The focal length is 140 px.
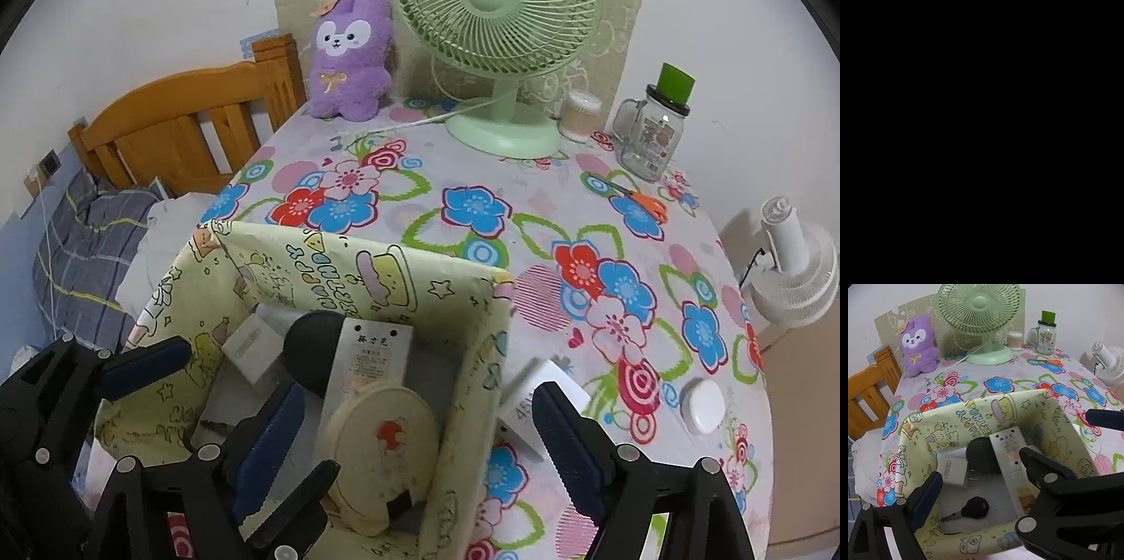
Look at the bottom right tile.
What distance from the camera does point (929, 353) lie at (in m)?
0.400

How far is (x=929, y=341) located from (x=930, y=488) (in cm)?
46.2

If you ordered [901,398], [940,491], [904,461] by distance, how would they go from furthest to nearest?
[901,398]
[904,461]
[940,491]

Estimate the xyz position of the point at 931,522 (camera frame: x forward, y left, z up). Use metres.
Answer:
(0.122, 0.067, -0.116)

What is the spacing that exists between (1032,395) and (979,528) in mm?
193

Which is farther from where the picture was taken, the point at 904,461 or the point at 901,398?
the point at 901,398

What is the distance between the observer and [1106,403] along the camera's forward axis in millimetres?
288

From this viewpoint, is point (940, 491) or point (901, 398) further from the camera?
point (901, 398)

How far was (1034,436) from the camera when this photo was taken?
0.213m

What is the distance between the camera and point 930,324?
1.200ft

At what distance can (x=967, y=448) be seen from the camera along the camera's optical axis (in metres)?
0.190

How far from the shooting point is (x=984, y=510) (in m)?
0.155

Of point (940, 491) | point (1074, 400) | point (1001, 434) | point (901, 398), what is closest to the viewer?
point (940, 491)

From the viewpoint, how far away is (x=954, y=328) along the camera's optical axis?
0.310 meters

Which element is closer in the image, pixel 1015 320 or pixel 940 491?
pixel 940 491

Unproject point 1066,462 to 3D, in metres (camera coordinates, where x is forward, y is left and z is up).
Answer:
(0.137, -0.095, -0.046)

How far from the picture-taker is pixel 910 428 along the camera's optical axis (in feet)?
0.512

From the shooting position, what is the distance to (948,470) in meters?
0.178

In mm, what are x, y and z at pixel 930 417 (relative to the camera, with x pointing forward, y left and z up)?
(164, 69, 6)

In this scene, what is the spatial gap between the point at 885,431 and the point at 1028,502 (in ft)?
1.128

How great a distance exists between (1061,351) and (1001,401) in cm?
55.9

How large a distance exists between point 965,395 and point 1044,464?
11.22 inches

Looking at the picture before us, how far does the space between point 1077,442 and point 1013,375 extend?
0.296 m
